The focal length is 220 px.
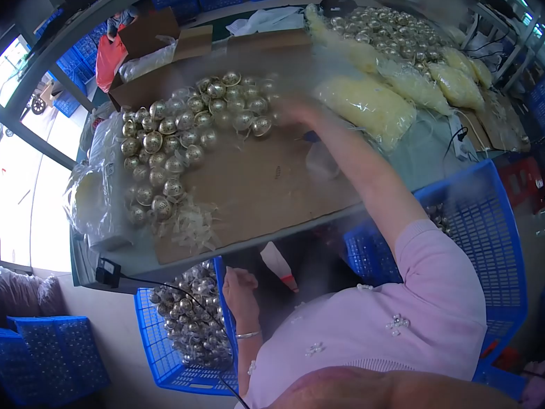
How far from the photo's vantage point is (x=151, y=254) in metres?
0.483

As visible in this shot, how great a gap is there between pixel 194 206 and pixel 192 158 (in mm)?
120

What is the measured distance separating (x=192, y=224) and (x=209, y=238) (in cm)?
5.2

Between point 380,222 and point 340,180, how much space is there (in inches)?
8.13

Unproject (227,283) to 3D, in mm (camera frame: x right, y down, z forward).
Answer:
(-94, 165, 423)

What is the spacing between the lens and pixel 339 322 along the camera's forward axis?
25.2cm

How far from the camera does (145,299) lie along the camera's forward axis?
0.838 m

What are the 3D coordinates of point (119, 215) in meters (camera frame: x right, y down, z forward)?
(-0.397, 0.028, 0.452)

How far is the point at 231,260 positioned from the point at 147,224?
29.6cm

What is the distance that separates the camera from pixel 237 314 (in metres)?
0.397

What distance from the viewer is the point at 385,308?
213 mm

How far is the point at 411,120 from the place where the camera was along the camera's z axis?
522mm

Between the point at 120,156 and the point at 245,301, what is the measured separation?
1.677 feet

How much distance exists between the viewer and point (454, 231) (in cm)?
69.5

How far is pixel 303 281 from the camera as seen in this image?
24.54 inches

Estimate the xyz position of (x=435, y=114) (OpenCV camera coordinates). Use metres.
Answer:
(0.566, -0.314, 0.537)

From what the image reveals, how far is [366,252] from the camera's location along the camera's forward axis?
33.34 inches

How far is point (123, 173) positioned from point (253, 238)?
0.419 m
